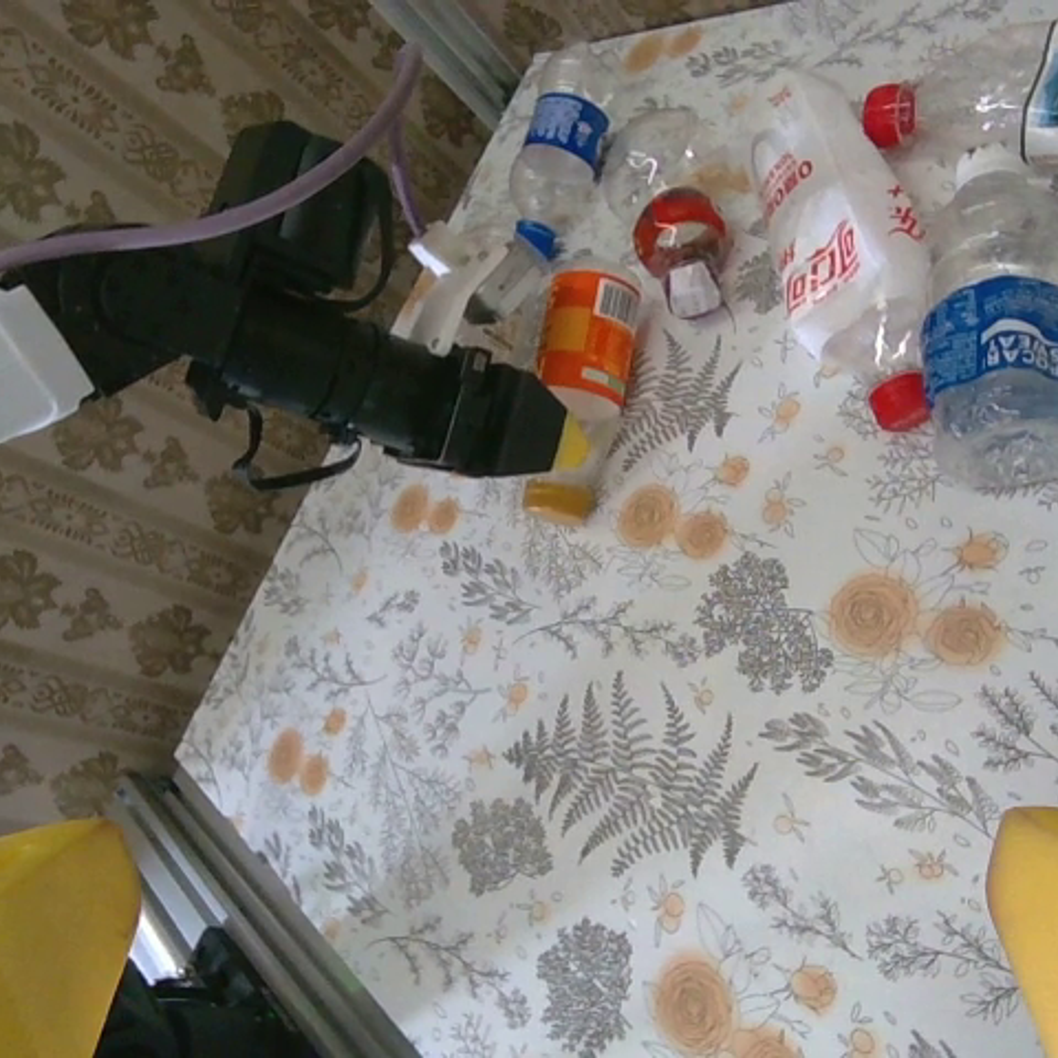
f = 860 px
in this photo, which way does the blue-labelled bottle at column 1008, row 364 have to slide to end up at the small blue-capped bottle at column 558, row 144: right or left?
left
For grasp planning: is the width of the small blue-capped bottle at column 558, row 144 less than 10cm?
yes
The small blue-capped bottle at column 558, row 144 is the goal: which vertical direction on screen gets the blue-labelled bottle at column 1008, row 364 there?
up
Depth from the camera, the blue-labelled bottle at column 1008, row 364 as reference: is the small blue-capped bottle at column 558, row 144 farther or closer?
farther
